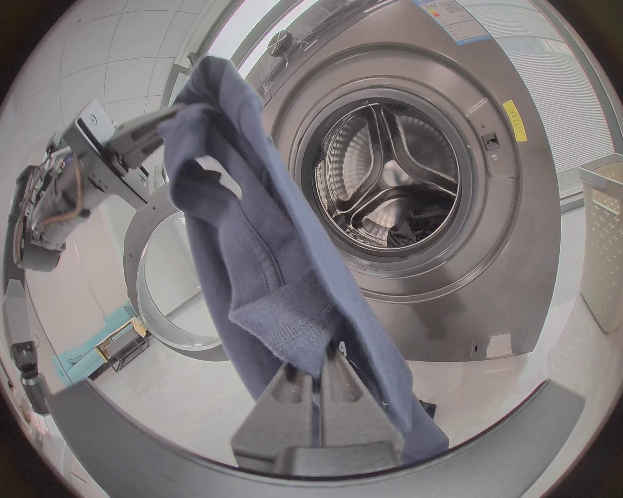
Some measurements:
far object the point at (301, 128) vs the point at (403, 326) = point at (403, 326)
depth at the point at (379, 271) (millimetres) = 314
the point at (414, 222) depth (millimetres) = 370
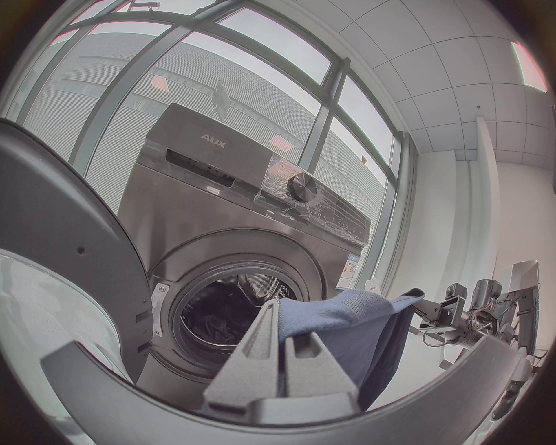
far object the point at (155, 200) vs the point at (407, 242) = point at (407, 242)
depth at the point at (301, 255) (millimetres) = 336
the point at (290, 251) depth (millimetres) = 321
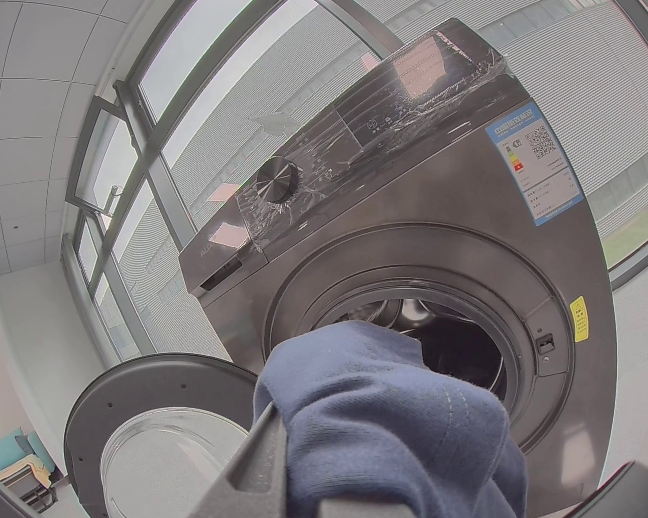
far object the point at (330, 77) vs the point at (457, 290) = point at (330, 77)
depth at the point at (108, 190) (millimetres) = 1838
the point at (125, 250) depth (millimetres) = 1914
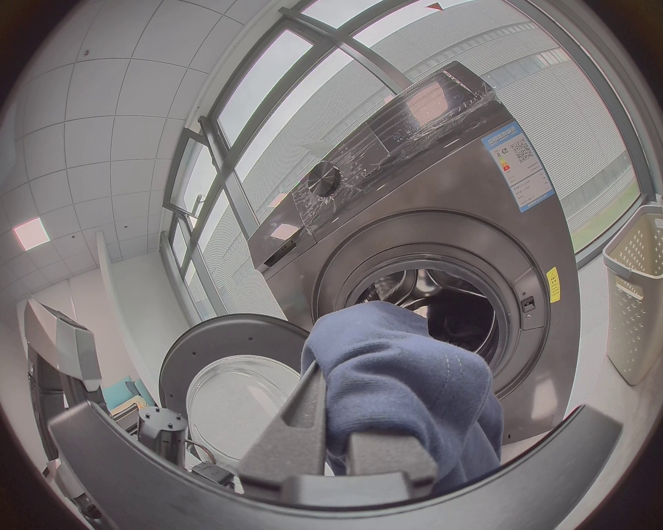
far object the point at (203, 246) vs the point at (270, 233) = point at (203, 246)
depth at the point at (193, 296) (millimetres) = 2868
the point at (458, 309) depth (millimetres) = 447
